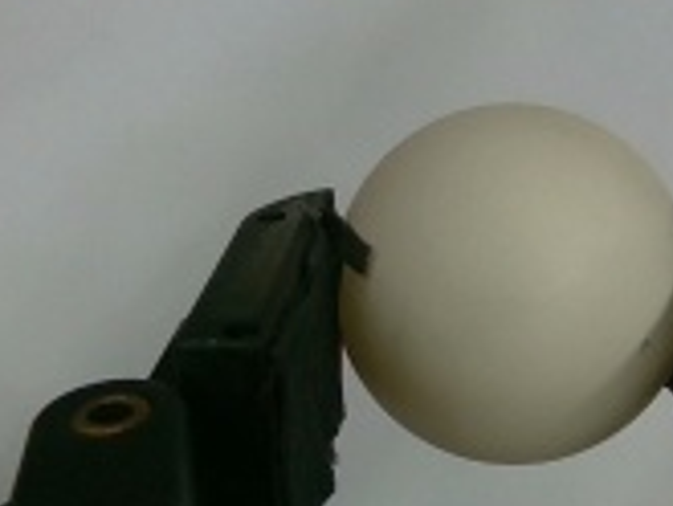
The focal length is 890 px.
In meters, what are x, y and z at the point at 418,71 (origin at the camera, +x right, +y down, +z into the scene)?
(0.027, -0.058, 0.280)

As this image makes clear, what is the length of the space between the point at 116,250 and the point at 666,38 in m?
0.185

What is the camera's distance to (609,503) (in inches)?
9.34

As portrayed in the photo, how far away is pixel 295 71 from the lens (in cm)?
28.4

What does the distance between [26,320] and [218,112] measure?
8.4 cm

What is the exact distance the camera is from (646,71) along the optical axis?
0.895 feet

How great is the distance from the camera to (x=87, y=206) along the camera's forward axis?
27.7 cm

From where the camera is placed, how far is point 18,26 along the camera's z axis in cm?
29.8

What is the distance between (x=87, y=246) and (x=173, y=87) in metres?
0.057

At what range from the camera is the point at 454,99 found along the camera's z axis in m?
0.277

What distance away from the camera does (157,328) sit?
0.867ft

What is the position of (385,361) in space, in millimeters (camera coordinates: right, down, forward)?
(6, 12, 97)

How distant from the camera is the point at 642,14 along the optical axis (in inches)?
10.97

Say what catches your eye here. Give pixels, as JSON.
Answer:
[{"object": "cream ball", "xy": [515, 283]}]

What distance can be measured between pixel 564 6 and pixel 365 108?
0.245 feet
